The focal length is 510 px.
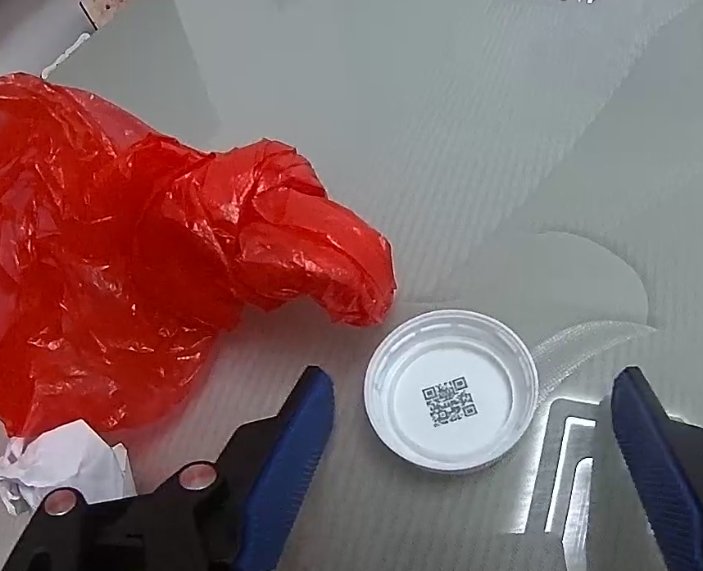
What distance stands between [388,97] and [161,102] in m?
0.120

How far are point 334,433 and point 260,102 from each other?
0.496 ft

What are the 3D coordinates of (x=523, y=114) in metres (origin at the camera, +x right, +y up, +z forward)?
(0.065, 0.067, 0.179)

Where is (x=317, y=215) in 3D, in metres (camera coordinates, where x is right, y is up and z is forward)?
(-0.008, 0.015, 0.113)

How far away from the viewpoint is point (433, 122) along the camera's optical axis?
18.5 cm

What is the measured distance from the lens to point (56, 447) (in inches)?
3.96

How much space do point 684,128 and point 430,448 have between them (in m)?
0.158

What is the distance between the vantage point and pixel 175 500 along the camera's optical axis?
7.8 cm

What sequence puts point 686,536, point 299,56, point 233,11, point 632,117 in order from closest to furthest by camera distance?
point 686,536 → point 632,117 → point 299,56 → point 233,11

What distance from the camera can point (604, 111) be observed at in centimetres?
17.2

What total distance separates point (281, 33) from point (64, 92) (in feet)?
0.519

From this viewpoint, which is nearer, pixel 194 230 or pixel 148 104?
pixel 194 230

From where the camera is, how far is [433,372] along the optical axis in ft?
0.401

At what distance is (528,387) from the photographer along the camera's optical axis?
4.57 inches

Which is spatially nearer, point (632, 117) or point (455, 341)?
point (455, 341)

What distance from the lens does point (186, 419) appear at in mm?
137

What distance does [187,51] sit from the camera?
262mm

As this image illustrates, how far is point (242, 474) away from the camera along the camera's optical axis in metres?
0.087

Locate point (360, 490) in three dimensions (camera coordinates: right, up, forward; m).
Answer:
(0.000, -0.050, 0.118)

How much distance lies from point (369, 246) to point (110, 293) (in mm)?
68

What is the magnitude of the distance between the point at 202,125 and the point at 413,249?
0.122 meters

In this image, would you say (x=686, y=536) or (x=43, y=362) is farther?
(x=43, y=362)

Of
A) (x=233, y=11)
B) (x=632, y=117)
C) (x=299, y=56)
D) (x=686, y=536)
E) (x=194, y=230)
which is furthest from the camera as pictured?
(x=233, y=11)
